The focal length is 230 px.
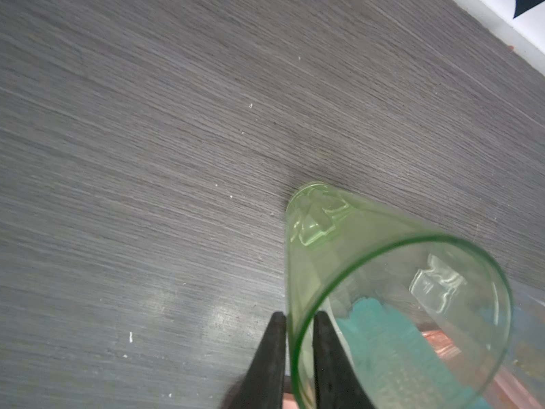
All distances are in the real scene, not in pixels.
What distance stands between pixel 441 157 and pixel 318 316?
217 millimetres

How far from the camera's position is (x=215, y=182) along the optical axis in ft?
0.651

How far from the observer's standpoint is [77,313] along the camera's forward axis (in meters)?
0.210

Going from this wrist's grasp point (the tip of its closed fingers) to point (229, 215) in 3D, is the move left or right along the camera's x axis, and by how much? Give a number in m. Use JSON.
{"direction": "left", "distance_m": 0.046}

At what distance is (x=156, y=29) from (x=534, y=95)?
0.369 metres

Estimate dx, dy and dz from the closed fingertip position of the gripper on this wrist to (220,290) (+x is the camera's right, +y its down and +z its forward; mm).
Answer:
(-56, 25, 122)

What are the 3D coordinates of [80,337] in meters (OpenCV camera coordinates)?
(-0.158, 0.103, 0.214)

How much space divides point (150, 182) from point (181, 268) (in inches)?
2.84

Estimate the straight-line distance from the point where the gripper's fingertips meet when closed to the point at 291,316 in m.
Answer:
0.004

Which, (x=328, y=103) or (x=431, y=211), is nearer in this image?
(x=328, y=103)

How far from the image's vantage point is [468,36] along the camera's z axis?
0.634 feet

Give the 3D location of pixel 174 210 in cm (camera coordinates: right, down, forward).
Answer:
(-8.0, 0.4, 20.0)

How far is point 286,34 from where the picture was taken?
181 millimetres

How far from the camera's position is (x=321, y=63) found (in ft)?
0.614

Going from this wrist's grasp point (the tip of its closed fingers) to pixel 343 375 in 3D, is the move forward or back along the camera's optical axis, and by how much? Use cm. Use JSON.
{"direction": "back", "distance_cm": 3.4}

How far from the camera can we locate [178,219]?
202 millimetres

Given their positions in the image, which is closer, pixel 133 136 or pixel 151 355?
pixel 133 136

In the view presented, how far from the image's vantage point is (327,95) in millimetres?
193

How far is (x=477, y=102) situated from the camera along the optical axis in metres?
0.206

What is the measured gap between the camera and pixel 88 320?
0.212 metres

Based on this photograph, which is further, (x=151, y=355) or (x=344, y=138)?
(x=151, y=355)

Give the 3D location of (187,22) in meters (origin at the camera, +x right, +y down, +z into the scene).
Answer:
(-0.063, -0.127, 0.174)

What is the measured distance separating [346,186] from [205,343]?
0.626ft

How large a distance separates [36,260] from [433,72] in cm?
36.7

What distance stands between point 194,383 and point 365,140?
0.886 feet
